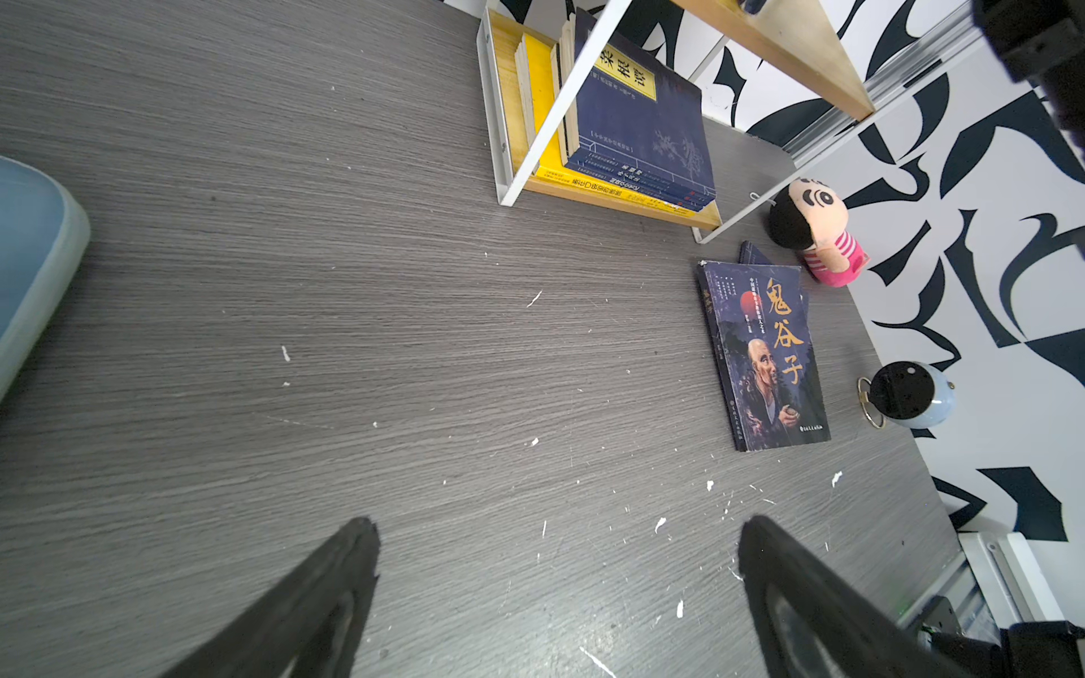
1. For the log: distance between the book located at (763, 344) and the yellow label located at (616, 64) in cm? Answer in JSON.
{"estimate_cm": 33}
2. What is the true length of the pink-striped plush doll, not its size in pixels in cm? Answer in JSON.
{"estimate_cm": 17}
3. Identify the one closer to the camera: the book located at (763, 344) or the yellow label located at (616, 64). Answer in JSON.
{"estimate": "yellow label"}
